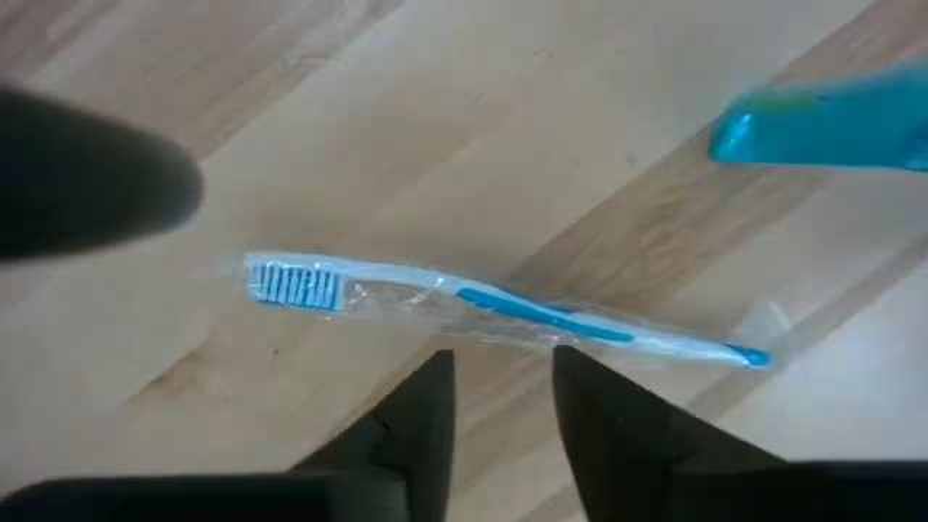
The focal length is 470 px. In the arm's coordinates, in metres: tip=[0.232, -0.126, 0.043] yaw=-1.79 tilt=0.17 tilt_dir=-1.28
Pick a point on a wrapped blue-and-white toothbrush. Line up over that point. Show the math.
Wrapped blue-and-white toothbrush: at (493, 308)
Spot straight below the gripper: (477, 284)
Gap right in the picture ≈ 0.005 m
Gap up in the picture ≈ -0.008 m
Picture right, in the arm's axes = (cos(yaw), sin(yaw)) = (cos(-1.79), sin(-1.79)) = (-0.217, -0.976)
Picture up, in the arm's axes = (-sin(yaw), cos(yaw)) = (0.976, -0.217)
Move = gap right × picture right + gap up × picture up = 0.005 × (-0.217, -0.976) + (-0.008) × (0.976, -0.217) = (-0.009, -0.003) m
Goal = tip + move = (0.232, -0.126) + (-0.009, -0.003) = (0.223, -0.129) m
Length of the move = √((-0.009)² + (-0.003)²) = 0.009 m
Lined up before the move (within 0.02 m)? 0.009 < 0.02, so yes
